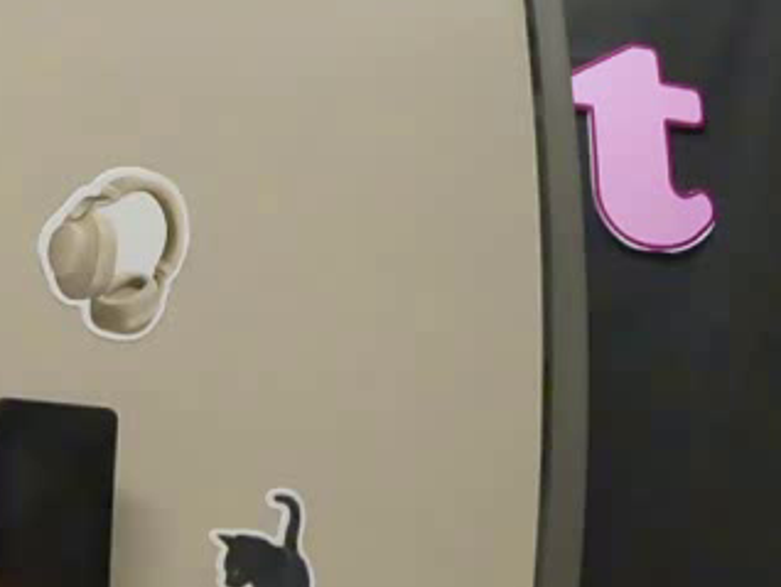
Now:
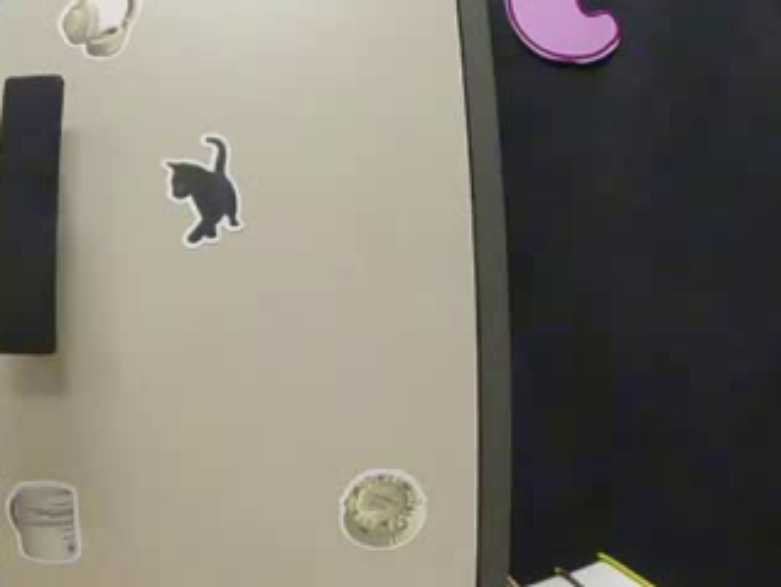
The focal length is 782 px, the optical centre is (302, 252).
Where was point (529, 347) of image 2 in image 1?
[594, 566]
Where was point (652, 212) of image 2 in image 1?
[740, 417]
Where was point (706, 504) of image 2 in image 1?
out of view
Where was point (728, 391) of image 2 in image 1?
out of view
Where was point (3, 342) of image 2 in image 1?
out of view
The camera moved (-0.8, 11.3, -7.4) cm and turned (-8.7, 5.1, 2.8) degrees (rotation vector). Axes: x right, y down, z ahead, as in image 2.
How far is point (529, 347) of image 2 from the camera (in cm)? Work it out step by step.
Same point in image 1: (594, 566)
Lens distortion: too large to triangulate
Depth by eye ≈ 82.3 cm
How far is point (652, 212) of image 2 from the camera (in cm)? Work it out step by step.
Same point in image 1: (740, 417)
Lens distortion: too large to triangulate
Depth by eye ≈ 84.1 cm
